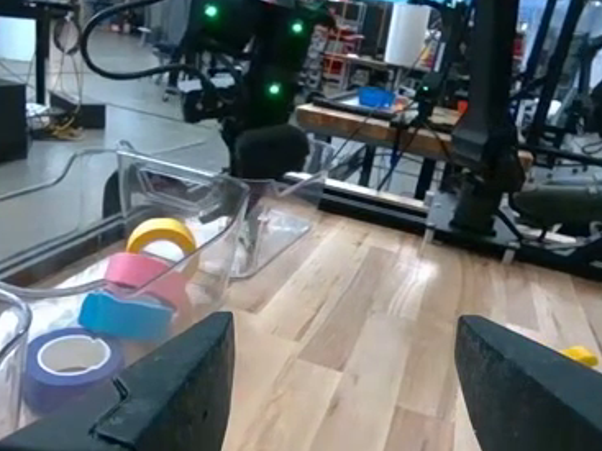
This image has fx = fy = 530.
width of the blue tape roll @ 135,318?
2.7 centimetres
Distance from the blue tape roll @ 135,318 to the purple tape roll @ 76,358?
4.7 centimetres
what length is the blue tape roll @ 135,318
6.2 centimetres
